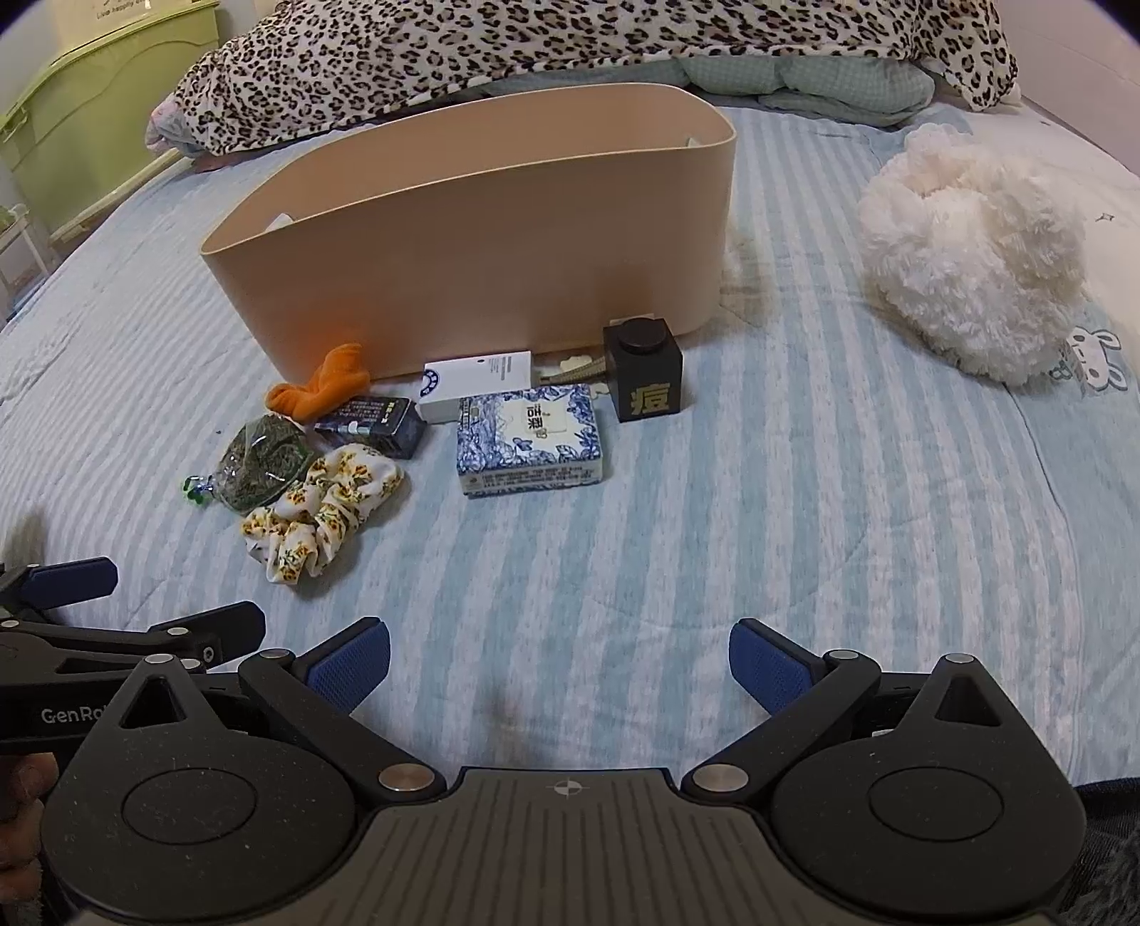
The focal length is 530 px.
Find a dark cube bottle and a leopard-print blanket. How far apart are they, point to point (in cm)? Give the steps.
Dark cube bottle: at (643, 355), depth ≈ 23.3 cm
Leopard-print blanket: at (421, 55), depth ≈ 54.9 cm
Gap across the image ≈ 63.0 cm
Depth gap = 54.9 − 23.3 = 31.6 cm
Distance = √(gap across the image² + depth gap²) = √(63.0² + 31.6²) = 70.5 cm
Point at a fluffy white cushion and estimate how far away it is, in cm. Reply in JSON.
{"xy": [971, 246], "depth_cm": 21.0}
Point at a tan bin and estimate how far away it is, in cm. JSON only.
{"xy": [528, 220], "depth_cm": 20.8}
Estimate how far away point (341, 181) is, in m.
0.336
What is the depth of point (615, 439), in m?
0.251
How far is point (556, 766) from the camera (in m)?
0.176
